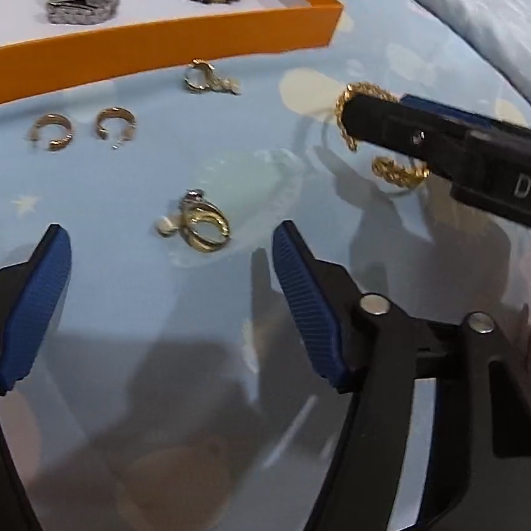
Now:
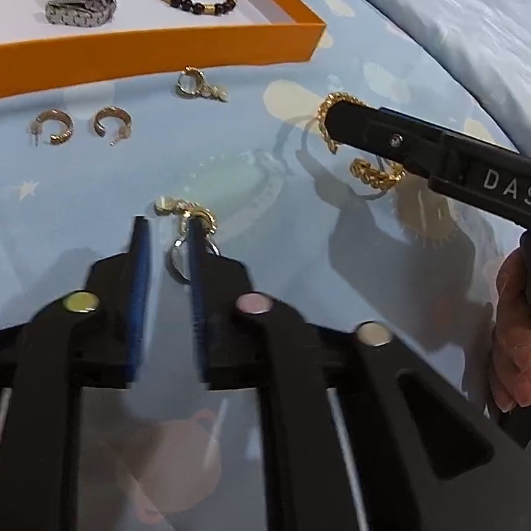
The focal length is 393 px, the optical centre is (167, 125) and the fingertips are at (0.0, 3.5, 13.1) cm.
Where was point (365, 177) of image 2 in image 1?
[388, 175]
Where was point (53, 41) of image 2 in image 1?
[49, 40]
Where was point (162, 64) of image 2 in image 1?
[168, 58]
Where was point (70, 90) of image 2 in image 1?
[70, 91]
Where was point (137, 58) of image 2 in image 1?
[141, 54]
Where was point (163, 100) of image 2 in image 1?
[170, 96]
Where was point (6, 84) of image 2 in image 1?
[2, 89]
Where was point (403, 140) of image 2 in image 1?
[425, 137]
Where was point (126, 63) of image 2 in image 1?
[130, 59]
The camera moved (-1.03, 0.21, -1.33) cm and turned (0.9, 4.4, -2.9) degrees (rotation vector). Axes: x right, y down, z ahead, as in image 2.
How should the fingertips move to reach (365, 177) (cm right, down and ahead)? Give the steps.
Same point in image 1: (388, 175)
Lens distortion: too large to triangulate
Depth by eye ≈ 16.8 cm
Right of the camera ≈ 9.3 cm
Down from the camera ≈ 2.5 cm
Offset = (right, down, depth) - fingertips = (9.3, 2.5, 16.8) - (0.0, 3.5, 13.1) = (9.3, -1.0, 3.7) cm
Would closing now pinch that exact spot? no
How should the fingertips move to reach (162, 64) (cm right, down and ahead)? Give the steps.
Same point in image 1: (168, 58)
Lens distortion: small
With the camera's turn undone = (168, 58) rotated by (-0.9, -4.4, 2.9) degrees = (141, 64)
Parallax in x = 141 - 162 = -21 px
Pixels from centre = 141 - 167 = -26 px
Depth = (focal length · move right - pixels from centre · move ahead) / parallax = (393 · (-1.03) - (-26) · (-1.33)) / (-21) = (-404.79 - 34.58) / (-21) = -439.37 / (-21) = 20.9 cm
Right of the camera = (x - centre x) · depth / focal length = (162 - 167) · 20.9 / 393 = -0.3 cm
Down from the camera = (y - centre y) · depth / focal length = (64 - 125) · 20.9 / 393 = -3.2 cm
Offset = (right, down, depth) - fingertips = (-0.3, -3.2, 20.9) - (0.0, 3.5, 13.1) = (-0.3, -6.7, 7.8) cm
Would closing now pinch that exact spot? no
